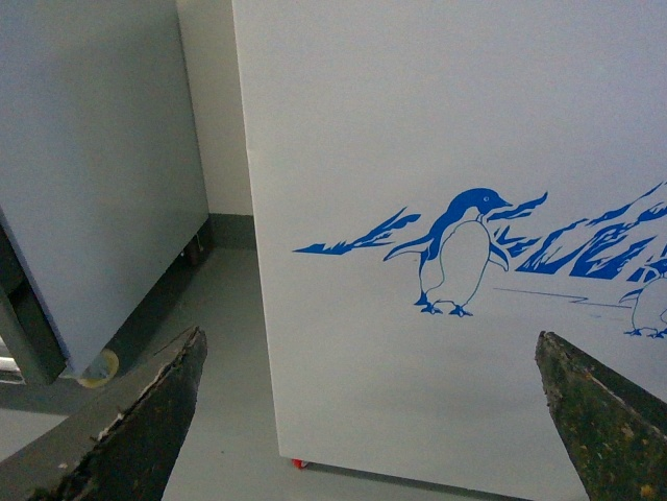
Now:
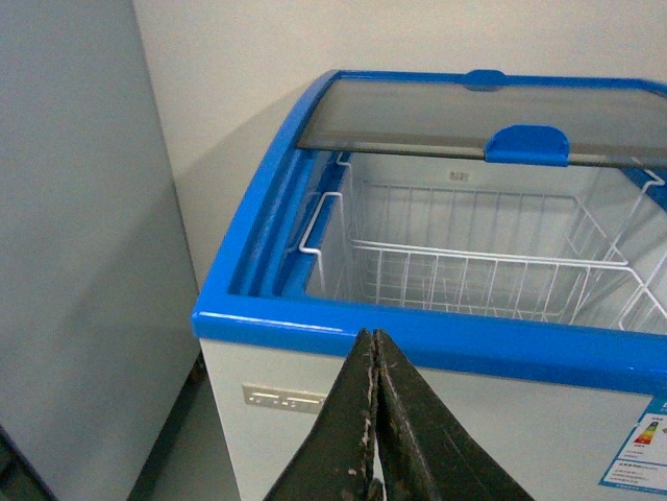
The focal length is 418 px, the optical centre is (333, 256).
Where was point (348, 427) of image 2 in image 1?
on the gripper
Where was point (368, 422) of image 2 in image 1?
on the gripper
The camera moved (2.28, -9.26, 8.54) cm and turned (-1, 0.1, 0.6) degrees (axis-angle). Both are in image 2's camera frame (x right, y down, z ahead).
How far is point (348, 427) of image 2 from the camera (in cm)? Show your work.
In image 1: it moves with the camera, so can't triangulate
Depth ~ 6.8 cm
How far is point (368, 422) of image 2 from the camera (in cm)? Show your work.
In image 1: it moves with the camera, so can't triangulate
Depth ~ 6.9 cm
